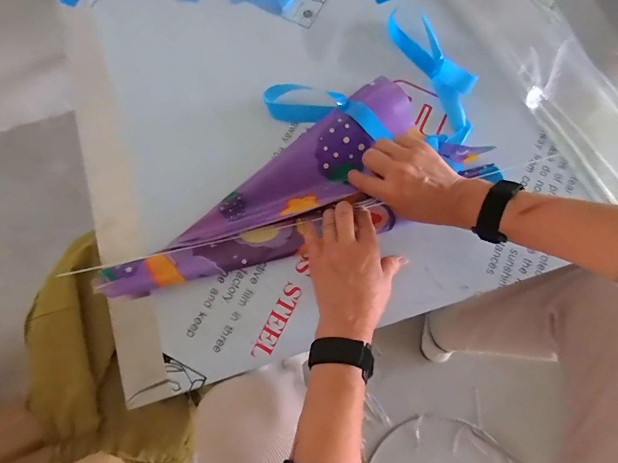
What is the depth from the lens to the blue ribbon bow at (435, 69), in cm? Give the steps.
Edge pixels: (395, 10), (464, 139)
Physical size across the view ≈ 20.6 cm
Size in the image = sqrt((464 - 395)^2 + (139 - 10)^2) = 146 px
Focal length ≈ 370 px
Depth = focal length * physical size / size in the image = 370 * 20.6 / 146 = 52.2 cm
